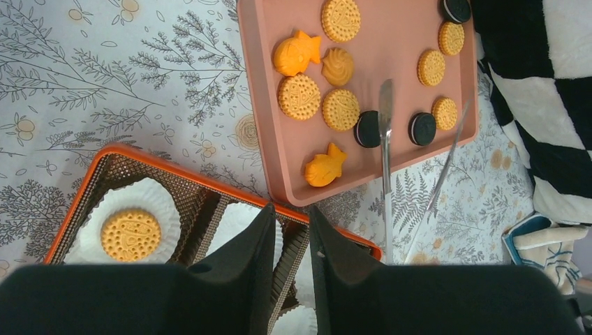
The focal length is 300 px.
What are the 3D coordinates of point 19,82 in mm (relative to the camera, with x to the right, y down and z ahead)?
(-216, -68, 231)

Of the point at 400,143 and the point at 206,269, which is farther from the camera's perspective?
the point at 400,143

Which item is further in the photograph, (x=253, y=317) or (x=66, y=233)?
(x=66, y=233)

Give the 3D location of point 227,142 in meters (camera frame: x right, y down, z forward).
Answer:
(-0.074, -0.030, 0.316)

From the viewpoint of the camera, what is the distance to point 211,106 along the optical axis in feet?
0.99

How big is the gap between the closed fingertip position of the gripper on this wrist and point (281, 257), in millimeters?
206

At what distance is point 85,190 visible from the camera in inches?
8.73

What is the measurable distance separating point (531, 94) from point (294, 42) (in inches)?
14.59

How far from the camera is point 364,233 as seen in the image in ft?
1.42

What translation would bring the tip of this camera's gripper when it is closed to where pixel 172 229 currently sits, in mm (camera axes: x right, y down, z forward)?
(-119, 38, 140)

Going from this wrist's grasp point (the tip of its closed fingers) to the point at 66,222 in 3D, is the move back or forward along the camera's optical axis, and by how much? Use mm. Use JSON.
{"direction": "forward", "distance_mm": 61}

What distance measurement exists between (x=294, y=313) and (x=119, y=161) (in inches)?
10.65

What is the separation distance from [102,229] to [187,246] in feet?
0.25

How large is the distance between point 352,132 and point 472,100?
222mm

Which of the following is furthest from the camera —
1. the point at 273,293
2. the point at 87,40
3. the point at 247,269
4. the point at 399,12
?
the point at 399,12

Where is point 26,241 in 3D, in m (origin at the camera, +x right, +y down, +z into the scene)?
(-0.225, 0.059, 0.247)

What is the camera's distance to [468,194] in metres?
0.55

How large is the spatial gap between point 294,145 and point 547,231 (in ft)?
2.11

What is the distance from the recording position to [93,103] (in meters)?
0.26

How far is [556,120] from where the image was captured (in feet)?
1.45

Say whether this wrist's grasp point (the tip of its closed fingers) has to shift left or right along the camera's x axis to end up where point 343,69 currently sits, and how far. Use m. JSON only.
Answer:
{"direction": "right", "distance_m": 0.053}

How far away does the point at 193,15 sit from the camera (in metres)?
0.28

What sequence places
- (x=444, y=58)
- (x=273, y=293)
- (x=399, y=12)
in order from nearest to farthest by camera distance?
(x=273, y=293)
(x=399, y=12)
(x=444, y=58)

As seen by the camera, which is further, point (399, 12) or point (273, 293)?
point (399, 12)

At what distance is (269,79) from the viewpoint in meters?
0.29

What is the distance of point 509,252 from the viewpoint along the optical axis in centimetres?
64.9

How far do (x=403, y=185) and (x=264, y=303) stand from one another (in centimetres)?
39.2
